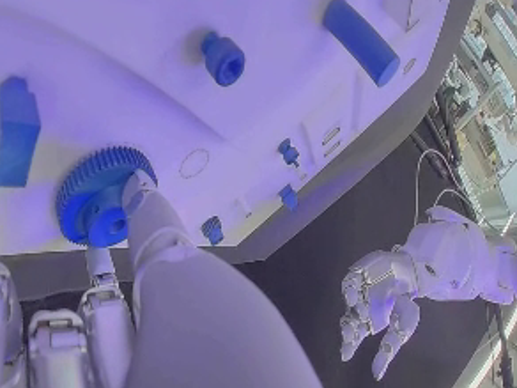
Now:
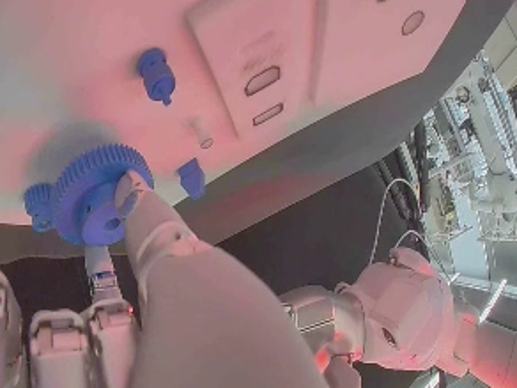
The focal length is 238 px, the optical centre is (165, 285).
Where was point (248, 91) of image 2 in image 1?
[323, 142]
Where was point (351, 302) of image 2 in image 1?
[401, 254]
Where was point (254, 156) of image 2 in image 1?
[320, 171]
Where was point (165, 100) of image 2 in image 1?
[296, 165]
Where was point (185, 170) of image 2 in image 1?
[284, 193]
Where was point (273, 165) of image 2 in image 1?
[332, 172]
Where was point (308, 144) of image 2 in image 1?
[354, 150]
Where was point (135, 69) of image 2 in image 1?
[276, 149]
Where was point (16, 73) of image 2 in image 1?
[234, 159]
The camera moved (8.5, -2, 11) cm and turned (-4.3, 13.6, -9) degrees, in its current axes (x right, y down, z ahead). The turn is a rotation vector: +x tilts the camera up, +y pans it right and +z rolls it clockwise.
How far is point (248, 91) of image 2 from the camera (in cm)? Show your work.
Same point in image 1: (323, 142)
Lens distortion: too large to triangulate
Depth by eye: about 12.2 cm
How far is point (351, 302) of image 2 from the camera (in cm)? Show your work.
Same point in image 1: (401, 254)
Lens distortion: too large to triangulate
Depth by eye: about 18.3 cm
